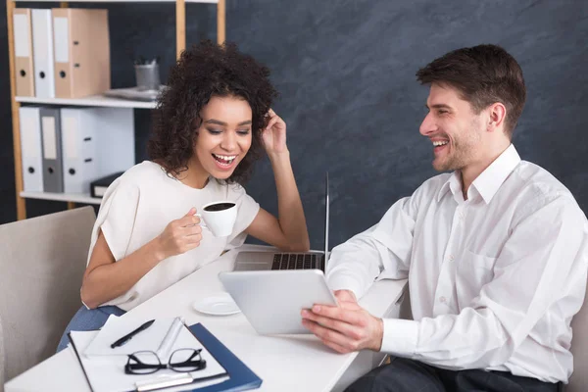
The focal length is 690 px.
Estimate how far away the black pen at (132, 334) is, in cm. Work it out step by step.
Opposite edges: (111, 347), (155, 320)
Actual span across the view ≈ 9.9 cm
Apparent span = √((155 − 111)² + (347 − 320)²) = 52 px
Depth = focal length × actual span / apparent span = 690 × 9.9 / 52 = 131.4 cm
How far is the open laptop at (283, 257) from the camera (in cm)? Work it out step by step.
Opposite edges: (326, 175), (325, 269)
Actual span across the view ≈ 27.4 cm
Apparent span = √((326 − 325)² + (269 − 175)²) = 94 px
Depth = focal length × actual span / apparent span = 690 × 27.4 / 94 = 201.1 cm
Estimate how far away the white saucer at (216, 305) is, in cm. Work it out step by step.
Opposite edges: (191, 306), (236, 304)
Actual span across the view ≈ 10.1 cm
Apparent span = √((236 − 191)² + (306 − 304)²) = 45 px
Depth = focal length × actual span / apparent span = 690 × 10.1 / 45 = 154.9 cm
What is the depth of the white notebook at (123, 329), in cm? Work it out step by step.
Opposite edges: (83, 353), (183, 319)
Actual span across the view ≈ 20.1 cm
Apparent span = √((183 − 83)² + (353 − 319)²) = 106 px
Depth = focal length × actual span / apparent span = 690 × 20.1 / 106 = 130.8 cm
